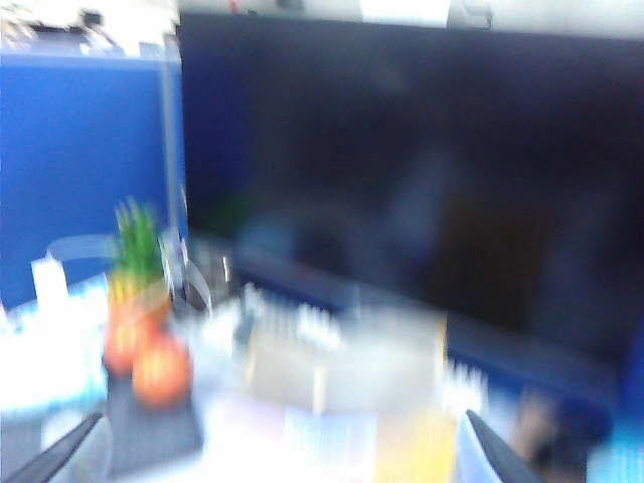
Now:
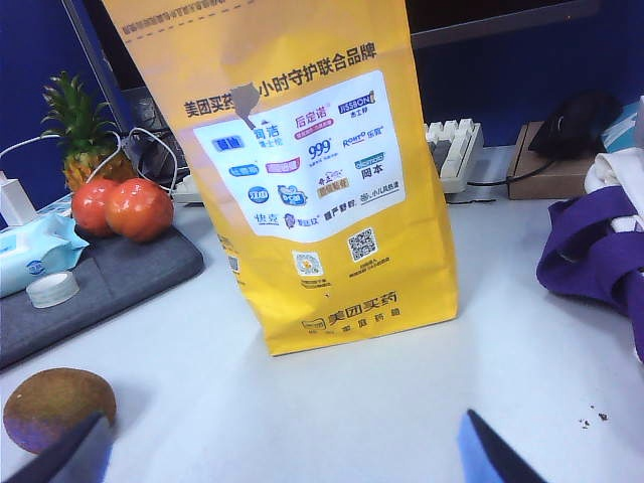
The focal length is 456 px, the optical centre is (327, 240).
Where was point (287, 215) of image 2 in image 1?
out of view
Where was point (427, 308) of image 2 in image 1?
out of view
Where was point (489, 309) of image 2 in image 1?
out of view
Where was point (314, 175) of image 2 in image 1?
out of view
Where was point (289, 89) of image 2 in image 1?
out of view
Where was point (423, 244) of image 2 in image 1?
out of view
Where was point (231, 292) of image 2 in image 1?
out of view
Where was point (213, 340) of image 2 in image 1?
out of view
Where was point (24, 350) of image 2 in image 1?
out of view
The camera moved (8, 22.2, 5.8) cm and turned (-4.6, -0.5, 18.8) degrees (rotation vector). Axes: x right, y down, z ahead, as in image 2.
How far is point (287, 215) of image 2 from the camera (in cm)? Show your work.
Same point in image 1: out of view, so can't triangulate
Depth by eye ~ 28.7 cm
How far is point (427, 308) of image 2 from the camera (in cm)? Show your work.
Same point in image 1: out of view, so can't triangulate
Depth by eye ~ 34.9 cm
